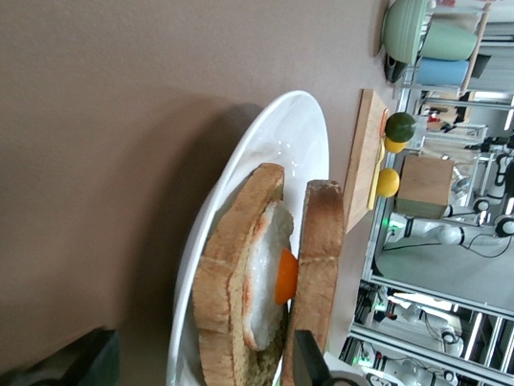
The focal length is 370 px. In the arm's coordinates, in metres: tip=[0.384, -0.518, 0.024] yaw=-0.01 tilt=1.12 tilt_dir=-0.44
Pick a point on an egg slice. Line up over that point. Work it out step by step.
Egg slice: at (250, 285)
Going straight down, the gripper lands at: (150, 320)
Error right in the picture ≈ 0.038 m
Error up in the picture ≈ 0.006 m
Picture right, in the arm's axes = (cos(yaw), sin(yaw)) = (cos(-0.01), sin(-0.01)) = (1.000, -0.010)
Picture up, in the arm's axes = (-sin(yaw), cos(yaw)) = (0.010, 1.000)
Move = error right · picture right + error up · picture up = 0.038 · (1.000, -0.010) + 0.006 · (0.010, 1.000) = (0.038, 0.006) m
New position = tip + move = (0.384, -0.518) + (0.038, 0.006) = (0.422, -0.512) m
Distance to move = √(0.038² + 0.006²) = 0.038 m
Lined up to begin with (within 0.02 m)? 0.038 ≥ 0.02, so no
